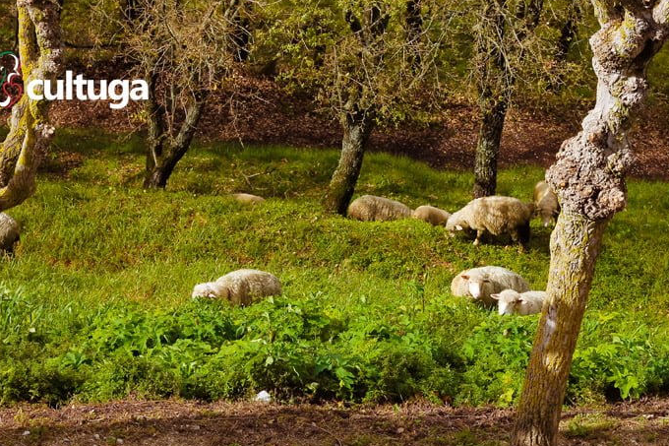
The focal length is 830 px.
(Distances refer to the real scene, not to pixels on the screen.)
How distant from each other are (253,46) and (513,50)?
531 centimetres

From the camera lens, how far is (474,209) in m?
16.3

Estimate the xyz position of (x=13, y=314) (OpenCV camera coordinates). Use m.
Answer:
(-4.00, 1.14, 10.40)

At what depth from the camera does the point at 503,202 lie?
1617 centimetres

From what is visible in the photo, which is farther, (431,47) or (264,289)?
(431,47)

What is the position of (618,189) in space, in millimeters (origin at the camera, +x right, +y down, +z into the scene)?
(2352, -277, 6864)

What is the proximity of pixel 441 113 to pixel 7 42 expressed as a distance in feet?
44.5

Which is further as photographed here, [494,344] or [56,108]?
[56,108]

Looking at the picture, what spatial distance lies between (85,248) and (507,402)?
9025mm

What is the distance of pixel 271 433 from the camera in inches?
305

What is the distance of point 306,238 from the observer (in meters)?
15.9

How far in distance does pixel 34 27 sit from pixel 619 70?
202 inches

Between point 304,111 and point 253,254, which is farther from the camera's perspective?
point 304,111

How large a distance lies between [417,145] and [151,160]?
8.26 m

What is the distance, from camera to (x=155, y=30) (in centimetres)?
1699

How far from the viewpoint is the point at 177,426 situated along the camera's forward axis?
25.6ft

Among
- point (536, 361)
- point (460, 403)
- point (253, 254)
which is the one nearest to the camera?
point (536, 361)

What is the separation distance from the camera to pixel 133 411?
813 centimetres

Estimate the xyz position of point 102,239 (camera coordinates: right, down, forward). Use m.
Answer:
(-4.26, 0.31, 15.36)

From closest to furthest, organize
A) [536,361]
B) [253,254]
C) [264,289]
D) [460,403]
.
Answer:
[536,361], [460,403], [264,289], [253,254]

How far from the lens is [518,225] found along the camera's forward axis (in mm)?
16146

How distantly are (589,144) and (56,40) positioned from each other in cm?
472

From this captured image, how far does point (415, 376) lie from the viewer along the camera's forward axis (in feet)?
29.9
